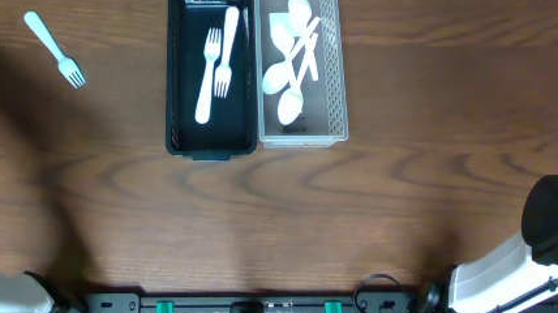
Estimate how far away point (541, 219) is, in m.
0.491
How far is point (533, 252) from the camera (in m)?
0.513
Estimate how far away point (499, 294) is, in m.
0.593
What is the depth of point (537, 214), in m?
0.501
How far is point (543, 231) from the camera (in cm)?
48.3
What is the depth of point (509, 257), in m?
0.576
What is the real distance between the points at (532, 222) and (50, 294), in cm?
51.9
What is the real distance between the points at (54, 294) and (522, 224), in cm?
50.8
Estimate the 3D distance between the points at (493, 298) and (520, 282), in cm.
5.6
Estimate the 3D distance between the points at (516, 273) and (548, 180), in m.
0.108
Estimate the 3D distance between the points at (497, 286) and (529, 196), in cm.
11.8
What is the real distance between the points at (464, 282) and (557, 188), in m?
0.224
